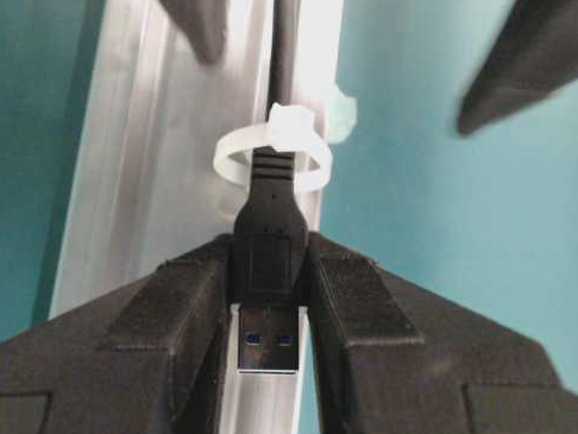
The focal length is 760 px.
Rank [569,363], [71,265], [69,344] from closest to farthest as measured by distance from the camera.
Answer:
[69,344]
[71,265]
[569,363]

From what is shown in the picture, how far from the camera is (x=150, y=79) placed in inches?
7.53

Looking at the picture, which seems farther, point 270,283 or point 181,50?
point 181,50

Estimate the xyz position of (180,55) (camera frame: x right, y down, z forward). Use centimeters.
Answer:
(-2.8, -4.1, 19.4)

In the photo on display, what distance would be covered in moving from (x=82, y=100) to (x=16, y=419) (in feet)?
0.492

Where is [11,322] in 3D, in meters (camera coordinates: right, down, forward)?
(-0.071, 0.027, 0.194)

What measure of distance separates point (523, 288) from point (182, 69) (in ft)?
0.367

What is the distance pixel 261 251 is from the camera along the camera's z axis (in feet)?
0.501

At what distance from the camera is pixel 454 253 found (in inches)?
8.44

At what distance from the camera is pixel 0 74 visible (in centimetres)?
21.1

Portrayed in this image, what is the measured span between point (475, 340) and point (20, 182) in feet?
0.497

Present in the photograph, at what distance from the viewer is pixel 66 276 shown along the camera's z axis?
6.95 inches

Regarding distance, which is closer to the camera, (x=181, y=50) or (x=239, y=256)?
(x=239, y=256)

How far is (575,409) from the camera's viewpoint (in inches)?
2.92

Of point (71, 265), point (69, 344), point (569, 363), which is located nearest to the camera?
point (69, 344)

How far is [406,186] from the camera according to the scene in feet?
0.713

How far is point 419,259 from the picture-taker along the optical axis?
21.3 centimetres

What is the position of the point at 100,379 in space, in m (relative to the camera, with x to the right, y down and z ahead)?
(-0.020, 0.017, 0.080)

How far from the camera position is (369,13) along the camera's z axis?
22.9cm

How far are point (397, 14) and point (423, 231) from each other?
0.222 ft

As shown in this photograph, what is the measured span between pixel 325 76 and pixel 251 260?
0.068 meters

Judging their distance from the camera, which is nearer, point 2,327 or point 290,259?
point 290,259
